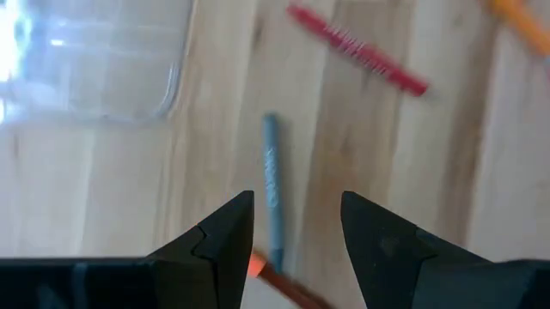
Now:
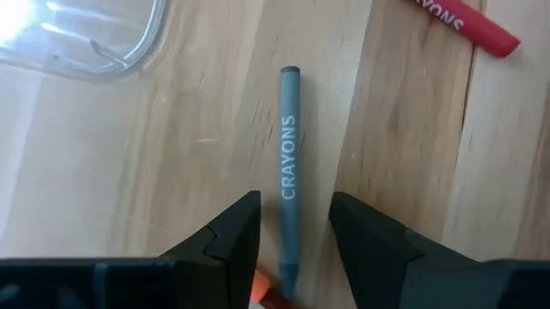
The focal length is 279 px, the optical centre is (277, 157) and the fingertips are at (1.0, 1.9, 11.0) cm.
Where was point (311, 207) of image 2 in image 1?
[290, 211]
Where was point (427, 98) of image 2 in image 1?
[368, 127]
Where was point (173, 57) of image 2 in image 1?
[186, 110]
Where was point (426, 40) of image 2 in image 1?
[365, 87]
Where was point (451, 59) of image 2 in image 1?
[384, 99]
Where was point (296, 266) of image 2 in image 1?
[281, 251]
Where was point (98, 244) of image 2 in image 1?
[146, 238]
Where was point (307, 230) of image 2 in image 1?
[289, 226]
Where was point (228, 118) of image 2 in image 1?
[228, 151]
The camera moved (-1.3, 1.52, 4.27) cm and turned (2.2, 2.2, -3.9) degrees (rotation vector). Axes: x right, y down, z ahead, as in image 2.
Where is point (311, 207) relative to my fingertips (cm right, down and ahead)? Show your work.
Match in image 1: (290, 211)
Lens distortion: small
Corrected for the turn = (290, 211) rotated by (-2.2, -2.2, 3.9) degrees = (275, 223)
Disparity in x = 275 - 311 = -36 px
Pixels from centre = 275 - 277 = -2 px
Depth = (focal length · move right - pixels from centre · move ahead) / disparity = (279 · (-1.3) - (-2) · 4.27) / (-36) = (-362.7 - (-8.54)) / (-36) = -354.16 / (-36) = 9.8 cm
Right of the camera = (x - centre x) · depth / focal length = (311 - 277) · 9.8 / 279 = 1.2 cm
Down from the camera = (y - centre y) · depth / focal length = (207 - 157) · 9.8 / 279 = 1.8 cm
Offset = (right, down, depth) - fingertips = (1.2, 1.8, 9.8) - (1.0, 1.9, 11.0) = (0.2, -0.1, -1.2) cm
Would the fingertips close on that exact spot? yes
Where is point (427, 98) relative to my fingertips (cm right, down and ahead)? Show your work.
Match in image 1: (368, 127)
Lens distortion: small
Corrected for the turn = (368, 127) rotated by (-2.2, -2.2, 3.9) degrees = (357, 144)
Disparity in x = 357 - 427 = -70 px
Pixels from centre = 357 - 277 = 80 px
Depth = (focal length · move right - pixels from centre · move ahead) / disparity = (279 · (-1.3) - 80 · 4.27) / (-70) = (-362.7 - 341.6) / (-70) = -704.3 / (-70) = 10.1 cm
Right of the camera = (x - centre x) · depth / focal length = (427 - 277) · 10.1 / 279 = 5.4 cm
Down from the camera = (y - centre y) · depth / focal length = (98 - 157) · 10.1 / 279 = -2.1 cm
Offset = (right, down, depth) - fingertips = (5.4, -2.1, 10.1) - (1.0, 1.9, 11.0) = (4.4, -4.0, -0.9) cm
Would the fingertips close on that exact spot? no
